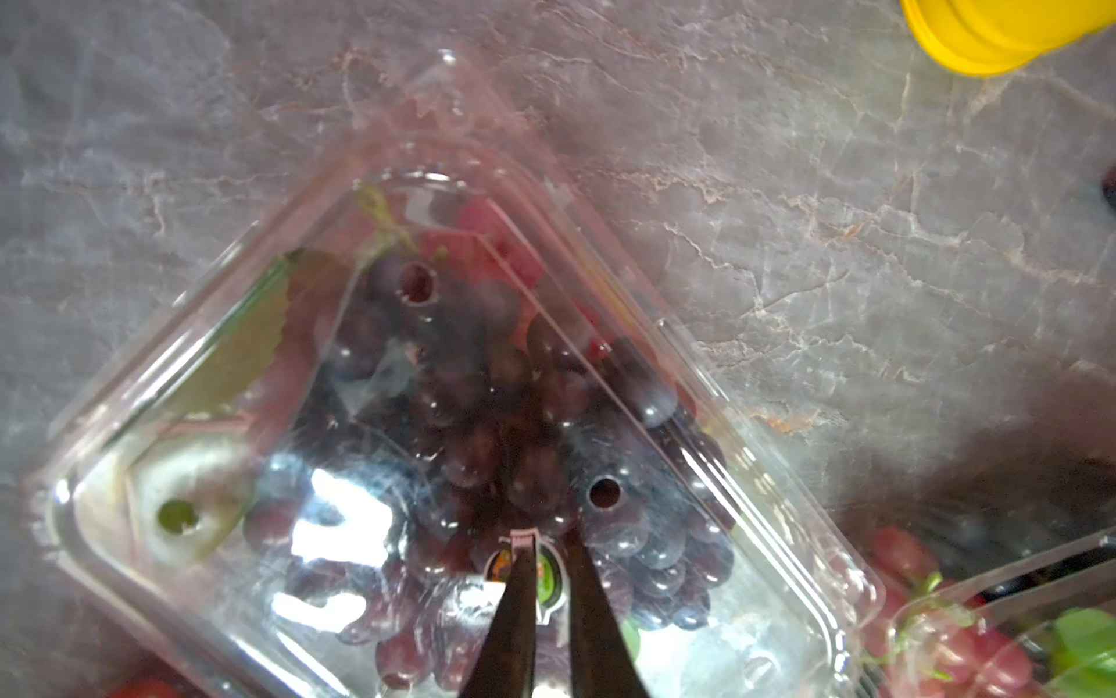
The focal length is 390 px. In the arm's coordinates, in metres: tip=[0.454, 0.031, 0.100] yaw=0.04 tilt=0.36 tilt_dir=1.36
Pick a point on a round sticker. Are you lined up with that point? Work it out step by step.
Round sticker: pixel (548, 574)
Spot straight below the gripper: (554, 567)
Error right in the picture ≈ -0.001 m
Error up in the picture ≈ -0.001 m
Picture right, in the arm's axes = (cos(yaw), sin(yaw)) = (cos(0.04), sin(0.04)) = (0.999, 0.040)
Picture up, in the arm's axes = (-sin(yaw), cos(yaw)) = (-0.040, 0.999)
Move = error right × picture right + error up × picture up = -0.001 × (0.999, 0.040) + (-0.001) × (-0.040, 0.999) = (-0.001, -0.001) m
Goal = tip + move = (0.454, 0.031) + (-0.001, -0.001) = (0.453, 0.030) m
Length of the move = √((-0.001)² + (-0.001)²) = 0.001 m
Lined up (within 0.02 m)? 0.001 < 0.02, so yes
